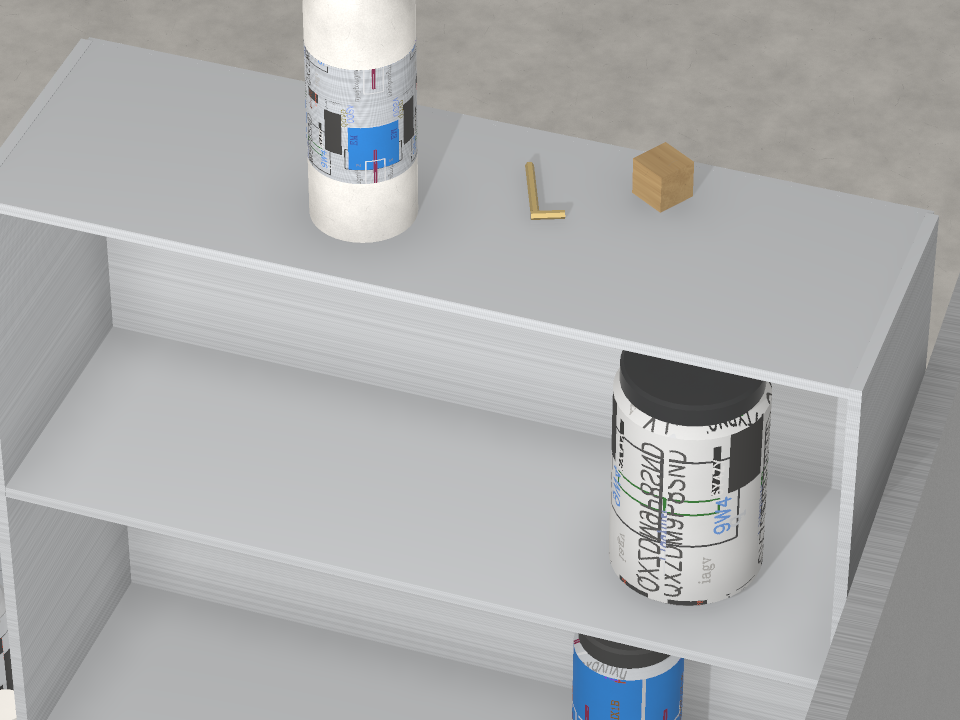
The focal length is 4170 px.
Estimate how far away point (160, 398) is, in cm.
250.0
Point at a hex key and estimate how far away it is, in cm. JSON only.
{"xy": [534, 198], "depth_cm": 229.6}
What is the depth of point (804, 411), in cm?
240.8
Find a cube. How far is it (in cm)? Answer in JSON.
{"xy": [663, 177], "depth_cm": 227.8}
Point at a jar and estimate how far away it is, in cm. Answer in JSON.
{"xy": [687, 479], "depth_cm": 229.1}
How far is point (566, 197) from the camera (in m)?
2.30
